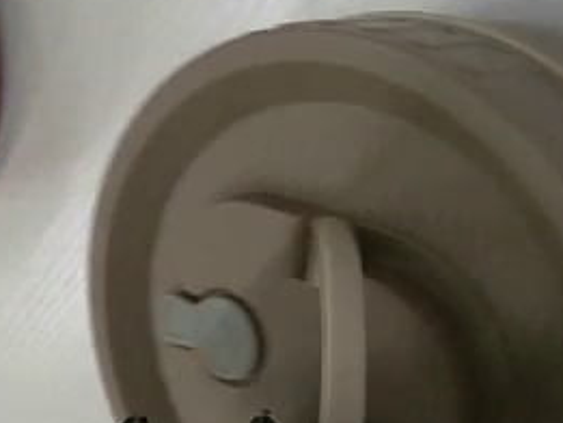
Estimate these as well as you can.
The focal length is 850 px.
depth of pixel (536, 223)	11.8 centimeters
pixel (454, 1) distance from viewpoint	18.5 centimeters
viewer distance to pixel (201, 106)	15.1 centimeters
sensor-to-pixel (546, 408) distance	12.1 centimeters
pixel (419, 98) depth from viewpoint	12.6 centimeters
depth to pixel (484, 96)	12.1 centimeters
